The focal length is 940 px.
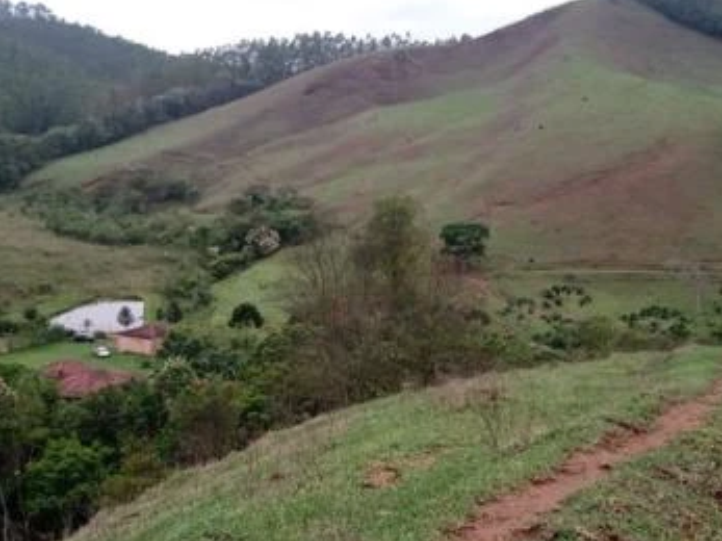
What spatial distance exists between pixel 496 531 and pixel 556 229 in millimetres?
60602

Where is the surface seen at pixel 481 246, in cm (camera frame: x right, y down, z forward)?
(840, -166, 6538)

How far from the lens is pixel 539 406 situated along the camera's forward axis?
19740mm

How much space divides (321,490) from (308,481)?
3.20 ft

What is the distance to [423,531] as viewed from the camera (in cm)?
1175

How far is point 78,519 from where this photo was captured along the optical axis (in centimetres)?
3226

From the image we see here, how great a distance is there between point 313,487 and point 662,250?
180 ft

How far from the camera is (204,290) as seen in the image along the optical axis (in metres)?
67.6

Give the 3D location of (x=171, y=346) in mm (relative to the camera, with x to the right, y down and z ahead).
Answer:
(-10068, 4044, 50215)

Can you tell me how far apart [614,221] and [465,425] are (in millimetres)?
55565

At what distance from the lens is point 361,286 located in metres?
43.4

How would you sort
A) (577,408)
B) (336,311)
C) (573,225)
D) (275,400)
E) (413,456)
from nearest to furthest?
(413,456)
(577,408)
(275,400)
(336,311)
(573,225)

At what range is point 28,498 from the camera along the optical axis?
3289 centimetres

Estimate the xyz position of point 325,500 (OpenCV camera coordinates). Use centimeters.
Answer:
(-51, 333, 1361)

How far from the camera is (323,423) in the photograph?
78.3 ft

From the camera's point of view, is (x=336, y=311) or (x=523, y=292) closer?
(x=336, y=311)

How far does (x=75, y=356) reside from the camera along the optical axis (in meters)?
53.5

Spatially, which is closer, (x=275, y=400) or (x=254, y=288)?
(x=275, y=400)

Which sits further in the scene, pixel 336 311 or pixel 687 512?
pixel 336 311

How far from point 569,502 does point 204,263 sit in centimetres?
6578

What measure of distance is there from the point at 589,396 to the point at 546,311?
114ft

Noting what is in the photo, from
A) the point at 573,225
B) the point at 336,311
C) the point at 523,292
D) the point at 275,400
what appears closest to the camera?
the point at 275,400

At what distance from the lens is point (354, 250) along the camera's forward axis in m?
46.7
